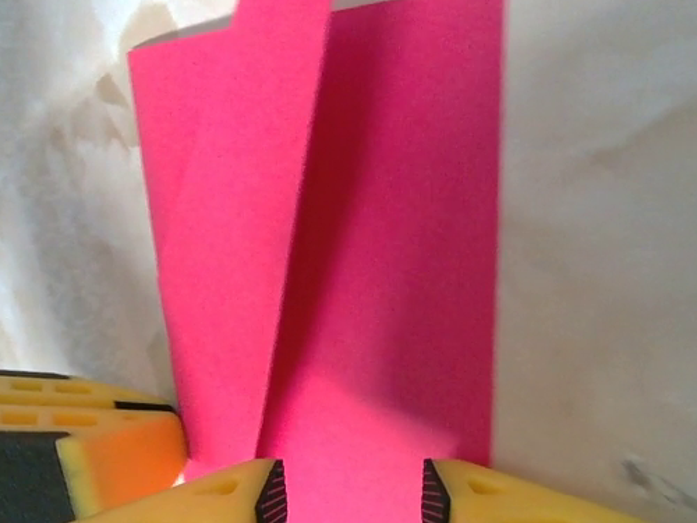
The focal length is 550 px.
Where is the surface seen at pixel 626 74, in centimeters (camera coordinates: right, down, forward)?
(3.3, -2.2, 6.5)

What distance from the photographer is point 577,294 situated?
0.07m

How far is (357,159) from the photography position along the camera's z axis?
94 millimetres

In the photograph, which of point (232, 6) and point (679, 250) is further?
point (232, 6)

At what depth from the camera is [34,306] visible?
211 mm

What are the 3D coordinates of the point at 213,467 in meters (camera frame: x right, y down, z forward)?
(-0.036, 0.055, 0.144)

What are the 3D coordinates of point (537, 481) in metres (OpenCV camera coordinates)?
(0.030, 0.035, 0.085)

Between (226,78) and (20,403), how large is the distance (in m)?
0.10

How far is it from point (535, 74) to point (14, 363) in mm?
257

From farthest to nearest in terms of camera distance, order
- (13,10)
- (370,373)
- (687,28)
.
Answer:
(13,10) → (370,373) → (687,28)

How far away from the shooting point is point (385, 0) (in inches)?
3.31

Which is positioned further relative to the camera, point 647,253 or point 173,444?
point 173,444

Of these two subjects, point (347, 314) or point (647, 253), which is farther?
point (347, 314)

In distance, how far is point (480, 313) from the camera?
8.5 centimetres

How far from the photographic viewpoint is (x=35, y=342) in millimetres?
220

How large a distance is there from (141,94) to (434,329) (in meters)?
0.09

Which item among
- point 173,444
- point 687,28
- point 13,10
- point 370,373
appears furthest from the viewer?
point 13,10

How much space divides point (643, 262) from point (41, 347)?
22.2 centimetres

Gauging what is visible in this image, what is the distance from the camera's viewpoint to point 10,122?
0.612 ft

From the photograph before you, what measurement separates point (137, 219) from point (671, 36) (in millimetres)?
126

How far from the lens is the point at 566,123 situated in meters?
0.07

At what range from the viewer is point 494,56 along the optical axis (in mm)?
75

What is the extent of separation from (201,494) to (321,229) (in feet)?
0.16
